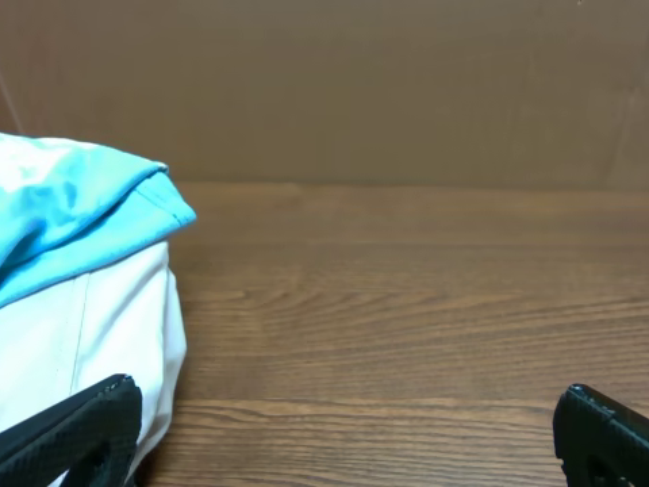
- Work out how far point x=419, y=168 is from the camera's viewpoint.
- 0.599m
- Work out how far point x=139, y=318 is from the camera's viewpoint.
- 0.254m
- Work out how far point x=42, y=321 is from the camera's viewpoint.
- 0.231m
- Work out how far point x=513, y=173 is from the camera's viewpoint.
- 0.595m
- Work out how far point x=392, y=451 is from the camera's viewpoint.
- 0.263m
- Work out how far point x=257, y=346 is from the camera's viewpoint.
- 0.342m
